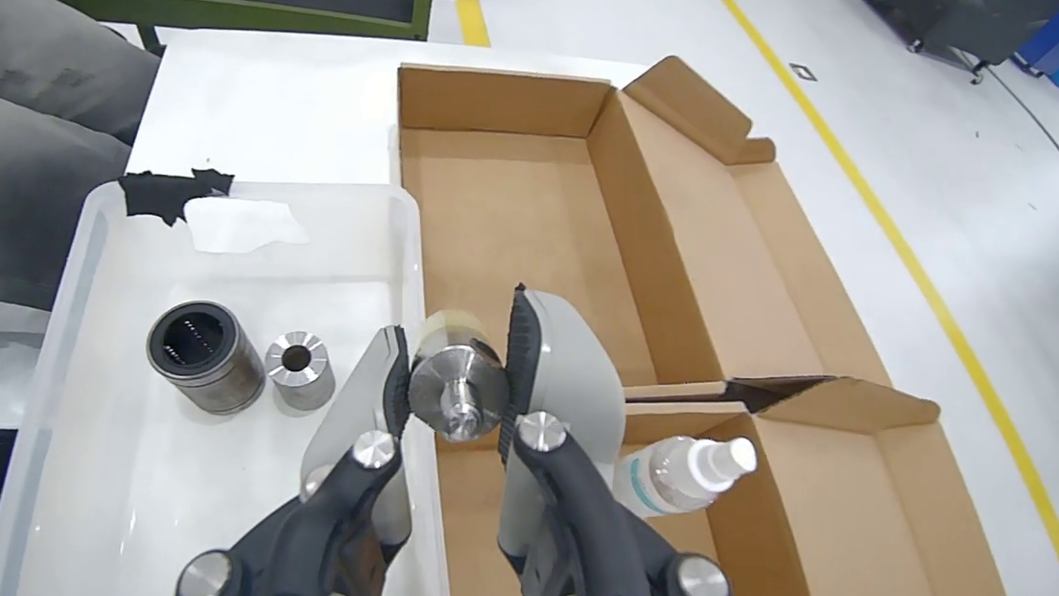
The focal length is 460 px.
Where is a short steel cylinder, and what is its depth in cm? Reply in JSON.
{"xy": [451, 409], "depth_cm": 10.6}
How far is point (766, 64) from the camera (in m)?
1.93
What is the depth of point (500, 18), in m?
1.68
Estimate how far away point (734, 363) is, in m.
0.33
